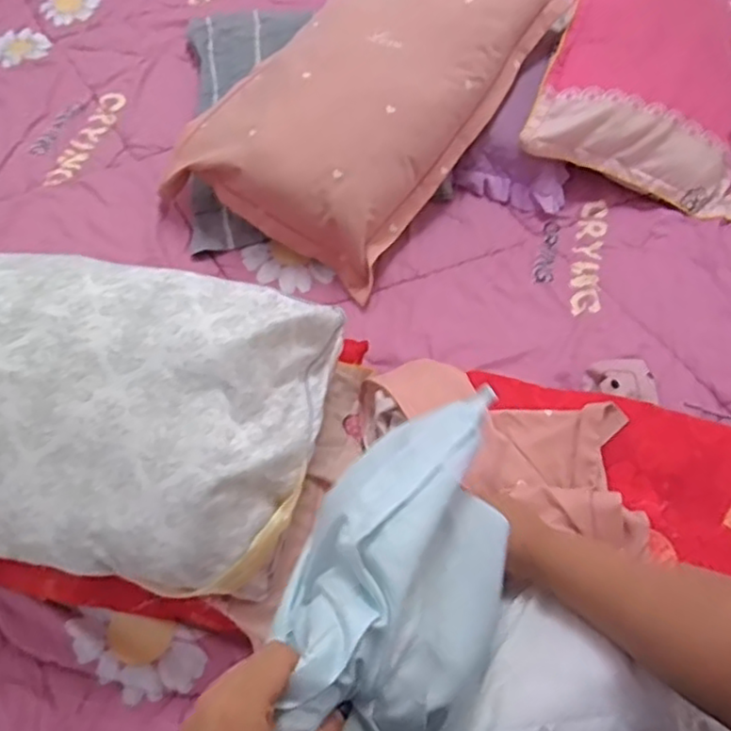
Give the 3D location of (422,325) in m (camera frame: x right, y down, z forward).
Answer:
(0.087, -0.061, 1.009)

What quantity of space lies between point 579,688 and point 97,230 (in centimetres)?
104.0

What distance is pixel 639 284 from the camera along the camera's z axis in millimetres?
1025

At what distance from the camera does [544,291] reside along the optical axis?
3.425 ft

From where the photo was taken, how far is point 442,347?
0.996 metres

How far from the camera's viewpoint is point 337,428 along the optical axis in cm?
90.9

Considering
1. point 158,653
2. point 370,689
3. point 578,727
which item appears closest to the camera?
point 370,689

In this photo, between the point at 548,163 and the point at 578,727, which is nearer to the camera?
the point at 578,727

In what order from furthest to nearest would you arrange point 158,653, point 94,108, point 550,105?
point 94,108 > point 550,105 > point 158,653

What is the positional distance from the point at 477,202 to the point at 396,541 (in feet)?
2.775

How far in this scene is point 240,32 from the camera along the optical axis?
1338 millimetres

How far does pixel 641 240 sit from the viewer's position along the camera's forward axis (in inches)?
41.82

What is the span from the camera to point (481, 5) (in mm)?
1052

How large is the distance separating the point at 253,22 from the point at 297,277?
0.641 metres

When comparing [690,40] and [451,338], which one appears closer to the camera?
[451,338]

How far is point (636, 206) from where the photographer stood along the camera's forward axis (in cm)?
111.9

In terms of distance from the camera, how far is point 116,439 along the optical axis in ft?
2.278

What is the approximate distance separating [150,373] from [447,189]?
0.640 metres

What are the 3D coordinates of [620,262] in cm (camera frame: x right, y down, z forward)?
(40.4, -16.4, 104.4)

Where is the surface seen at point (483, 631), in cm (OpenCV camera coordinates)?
(8.2, 18.1, 46.6)

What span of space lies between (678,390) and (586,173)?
0.416 meters

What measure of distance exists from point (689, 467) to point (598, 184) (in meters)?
0.534

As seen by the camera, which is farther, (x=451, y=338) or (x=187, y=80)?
(x=187, y=80)
